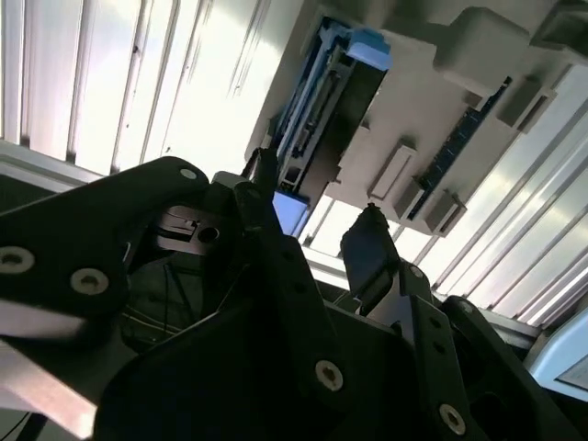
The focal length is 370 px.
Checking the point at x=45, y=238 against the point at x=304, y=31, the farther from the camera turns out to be the point at x=304, y=31.
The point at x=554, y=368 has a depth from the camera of 0.433 metres.
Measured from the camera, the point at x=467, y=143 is 0.287 metres away.
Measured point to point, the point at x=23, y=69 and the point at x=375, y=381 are 0.353 metres apart.
